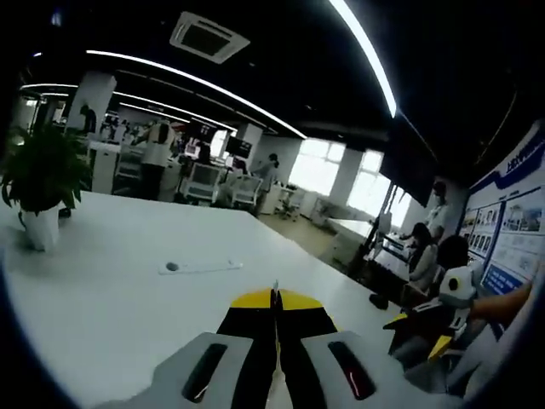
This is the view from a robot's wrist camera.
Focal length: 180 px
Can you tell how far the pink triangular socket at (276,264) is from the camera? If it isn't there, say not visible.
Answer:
not visible
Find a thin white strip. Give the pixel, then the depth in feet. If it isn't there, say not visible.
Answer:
(201,267), 1.7 feet
